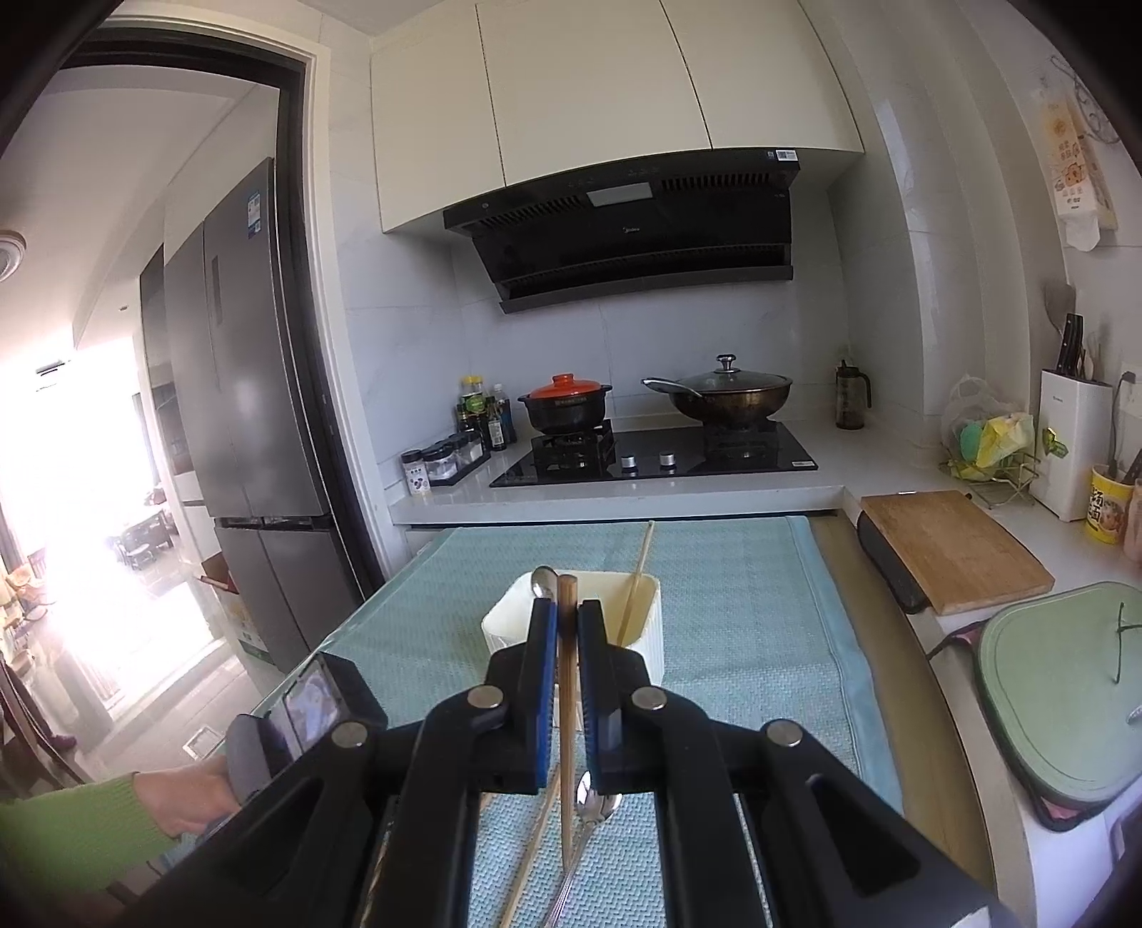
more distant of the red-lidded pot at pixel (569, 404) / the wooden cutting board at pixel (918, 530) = The red-lidded pot.
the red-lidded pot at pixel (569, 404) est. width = 20.0 cm.
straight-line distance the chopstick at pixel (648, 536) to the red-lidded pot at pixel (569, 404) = 44.0 cm.
